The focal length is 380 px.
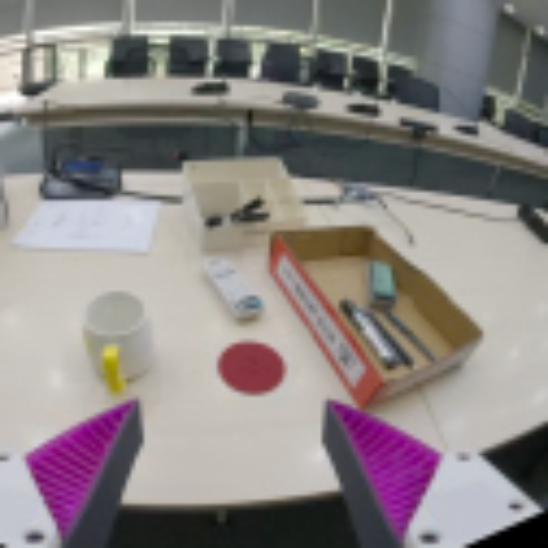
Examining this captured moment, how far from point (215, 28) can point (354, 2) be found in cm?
235.4

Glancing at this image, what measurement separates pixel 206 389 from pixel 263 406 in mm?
76

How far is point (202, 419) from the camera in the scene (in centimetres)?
43.1

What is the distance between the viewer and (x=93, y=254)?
0.653 metres

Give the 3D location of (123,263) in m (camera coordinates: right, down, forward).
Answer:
(-0.270, -0.019, 0.650)

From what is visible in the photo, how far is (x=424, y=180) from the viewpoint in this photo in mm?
3243

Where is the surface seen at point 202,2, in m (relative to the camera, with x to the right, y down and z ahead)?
(-0.910, -3.806, 4.247)

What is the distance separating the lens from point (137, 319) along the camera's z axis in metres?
0.474

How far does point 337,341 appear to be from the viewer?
520mm

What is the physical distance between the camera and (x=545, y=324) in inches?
27.11

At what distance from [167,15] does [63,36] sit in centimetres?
149.4

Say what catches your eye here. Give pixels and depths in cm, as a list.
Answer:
- open box (371, 319): 60.6 cm
- red disc (250, 367): 50.7 cm

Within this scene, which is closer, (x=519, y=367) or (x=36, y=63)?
(x=519, y=367)

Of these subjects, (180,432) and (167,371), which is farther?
(167,371)

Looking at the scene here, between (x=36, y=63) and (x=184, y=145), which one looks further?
(x=36, y=63)

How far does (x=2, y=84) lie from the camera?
3.811 meters

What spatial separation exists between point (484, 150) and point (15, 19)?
5.657 metres

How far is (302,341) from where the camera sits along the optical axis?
0.565 metres
